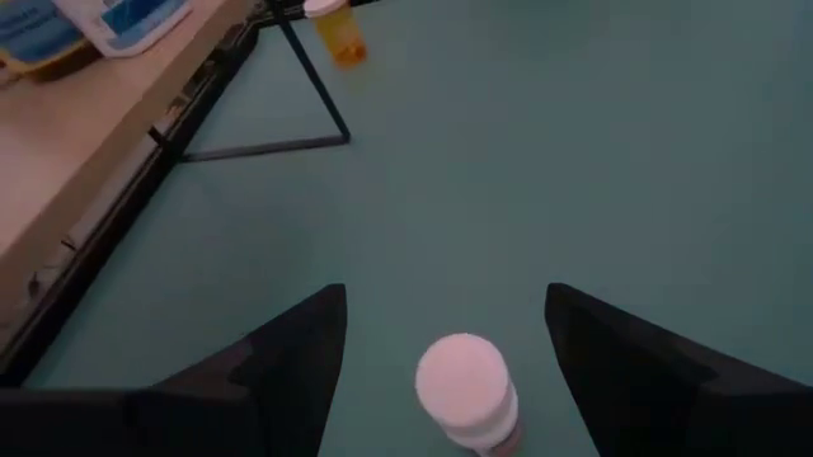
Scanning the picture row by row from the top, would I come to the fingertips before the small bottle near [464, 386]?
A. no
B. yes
B
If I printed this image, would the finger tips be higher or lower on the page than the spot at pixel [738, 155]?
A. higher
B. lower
B
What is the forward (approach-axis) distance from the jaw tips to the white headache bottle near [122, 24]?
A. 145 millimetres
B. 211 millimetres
A
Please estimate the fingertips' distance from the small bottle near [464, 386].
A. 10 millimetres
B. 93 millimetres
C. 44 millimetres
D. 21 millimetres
C
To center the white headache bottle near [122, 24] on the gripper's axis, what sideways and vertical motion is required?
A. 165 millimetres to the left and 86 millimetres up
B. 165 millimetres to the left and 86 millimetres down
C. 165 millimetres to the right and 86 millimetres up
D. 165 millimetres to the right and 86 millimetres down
A
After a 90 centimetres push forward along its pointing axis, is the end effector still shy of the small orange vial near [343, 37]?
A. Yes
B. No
B
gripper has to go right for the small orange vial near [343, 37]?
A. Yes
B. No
B
